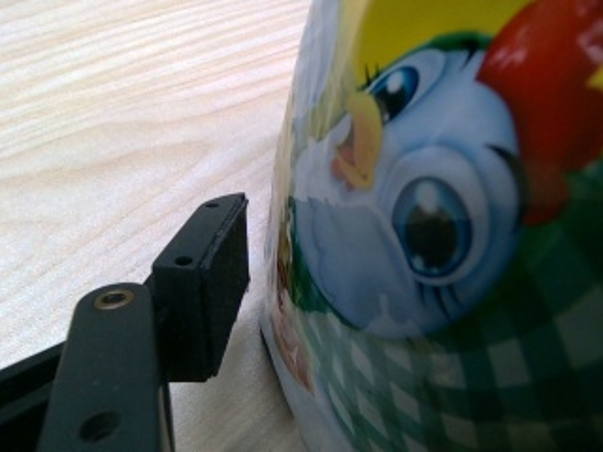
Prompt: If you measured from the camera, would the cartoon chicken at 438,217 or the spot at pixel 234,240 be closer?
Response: the cartoon chicken at 438,217

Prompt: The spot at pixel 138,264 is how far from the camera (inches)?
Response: 4.8 inches

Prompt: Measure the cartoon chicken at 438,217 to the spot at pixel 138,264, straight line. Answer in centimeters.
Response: 9.6 centimeters

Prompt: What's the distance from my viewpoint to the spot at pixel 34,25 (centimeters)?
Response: 17.7 centimeters

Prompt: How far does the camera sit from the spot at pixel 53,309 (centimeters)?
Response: 10.9 centimeters

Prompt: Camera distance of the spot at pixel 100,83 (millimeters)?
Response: 163 millimeters

